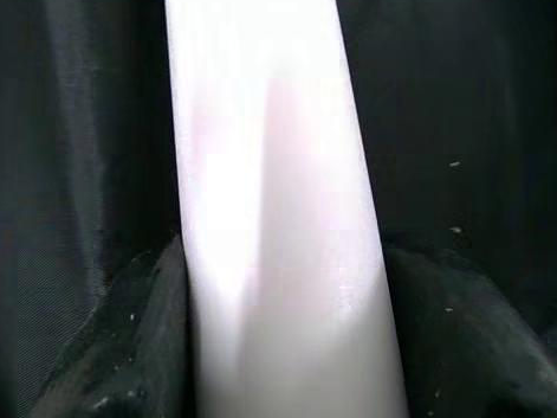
[request] Could you estimate how far the spot at pixel (186, 385) is from the camera (m)?
[reply] 0.079
[request] Estimate how far from the lens the spot at pixel (241, 166) is. Use m.
[reply] 0.080
[request] Tell me how far into the scene the spot at pixel (37, 277) sits, measured from the camera. Use m.
[reply] 0.096
[request] From where this photo was taken, how far away is the spot at pixel (151, 374) (m)?
[reply] 0.060
[request] What's the depth to the spot at pixel (324, 238) (m)?
[reply] 0.078
[request] Please tell me the depth of the spot at pixel (161, 290) as seen from the camera. Use m.
[reply] 0.073
[request] Compute the depth of the spot at pixel (240, 359) in camera coordinates. Use m.
[reply] 0.074
[request] Say how far the spot at pixel (161, 290) is from the spot at pixel (37, 277). Use m.
[reply] 0.039
